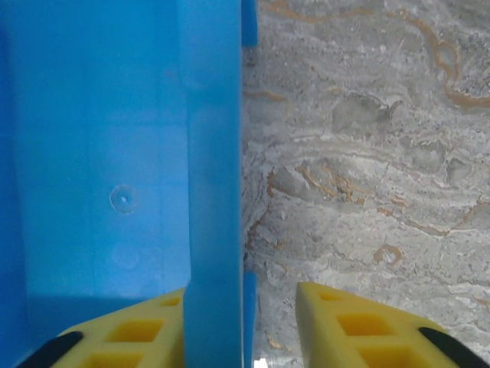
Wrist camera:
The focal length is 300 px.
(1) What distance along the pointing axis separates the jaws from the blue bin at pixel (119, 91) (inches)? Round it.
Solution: About 4in.
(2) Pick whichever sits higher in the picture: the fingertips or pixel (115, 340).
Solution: The fingertips.
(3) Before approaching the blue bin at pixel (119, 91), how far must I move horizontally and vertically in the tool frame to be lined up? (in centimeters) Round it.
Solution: 7cm left / 5cm up.
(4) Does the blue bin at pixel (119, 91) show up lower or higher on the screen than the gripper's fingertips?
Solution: Higher.
